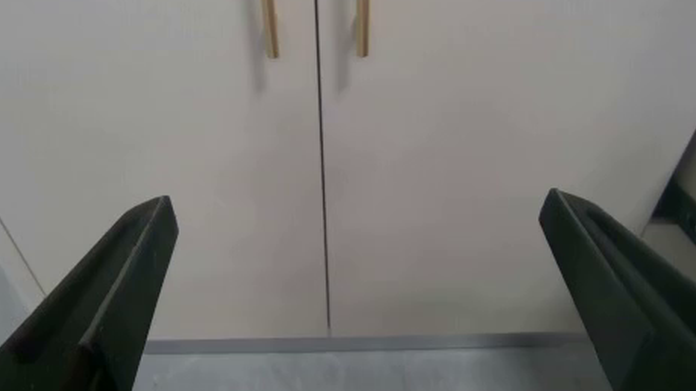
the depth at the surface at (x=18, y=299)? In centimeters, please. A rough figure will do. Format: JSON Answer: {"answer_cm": 65}
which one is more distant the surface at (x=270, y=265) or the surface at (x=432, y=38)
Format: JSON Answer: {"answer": "surface at (x=270, y=265)"}
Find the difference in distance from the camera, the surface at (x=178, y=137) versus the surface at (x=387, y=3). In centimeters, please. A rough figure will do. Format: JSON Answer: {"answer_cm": 7}
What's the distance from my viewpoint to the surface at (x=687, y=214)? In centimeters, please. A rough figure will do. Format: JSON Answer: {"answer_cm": 59}
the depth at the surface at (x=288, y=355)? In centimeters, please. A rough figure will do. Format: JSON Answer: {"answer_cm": 87}
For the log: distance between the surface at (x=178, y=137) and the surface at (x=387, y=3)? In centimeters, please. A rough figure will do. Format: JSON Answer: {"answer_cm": 24}
